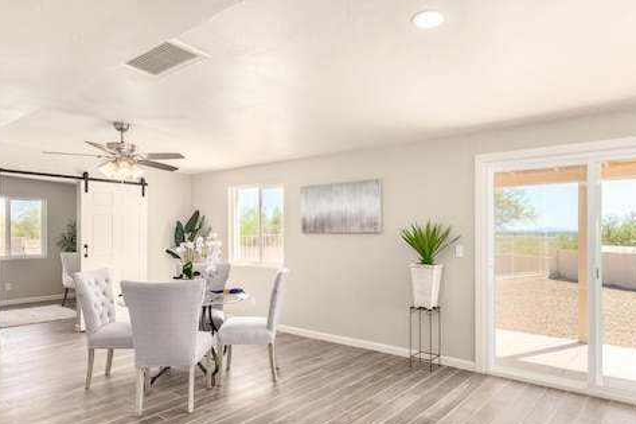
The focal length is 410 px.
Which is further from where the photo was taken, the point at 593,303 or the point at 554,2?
the point at 593,303

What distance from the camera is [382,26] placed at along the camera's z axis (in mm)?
2019

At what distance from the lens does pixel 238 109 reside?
135 inches

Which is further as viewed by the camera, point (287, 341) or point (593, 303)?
point (287, 341)

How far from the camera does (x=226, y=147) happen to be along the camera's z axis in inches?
194

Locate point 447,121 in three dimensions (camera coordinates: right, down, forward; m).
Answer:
(1.18, -0.82, 3.73)

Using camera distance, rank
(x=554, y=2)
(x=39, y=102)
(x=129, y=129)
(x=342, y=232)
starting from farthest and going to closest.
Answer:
(x=342, y=232) → (x=129, y=129) → (x=39, y=102) → (x=554, y=2)

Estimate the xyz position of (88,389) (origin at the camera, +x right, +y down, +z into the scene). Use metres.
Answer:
(-1.97, 1.52, 3.56)

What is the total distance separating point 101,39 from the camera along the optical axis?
69.6 inches

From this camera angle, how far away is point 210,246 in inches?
158

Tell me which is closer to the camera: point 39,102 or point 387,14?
point 387,14

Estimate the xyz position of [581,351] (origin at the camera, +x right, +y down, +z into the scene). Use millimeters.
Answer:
(2423, 1285, 3678)

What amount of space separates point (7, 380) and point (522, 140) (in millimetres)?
5250

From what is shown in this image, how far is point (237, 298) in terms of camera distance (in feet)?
12.7

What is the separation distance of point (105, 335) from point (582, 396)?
4.10 meters

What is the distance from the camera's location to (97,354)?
14.8 ft

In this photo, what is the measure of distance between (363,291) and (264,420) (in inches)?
89.1

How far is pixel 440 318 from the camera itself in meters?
4.31

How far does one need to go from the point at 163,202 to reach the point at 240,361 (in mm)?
3442

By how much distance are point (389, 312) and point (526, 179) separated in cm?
205

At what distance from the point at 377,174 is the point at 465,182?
109 cm

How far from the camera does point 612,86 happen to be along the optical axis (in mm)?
2781

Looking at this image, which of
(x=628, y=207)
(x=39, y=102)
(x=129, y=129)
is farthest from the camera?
(x=129, y=129)
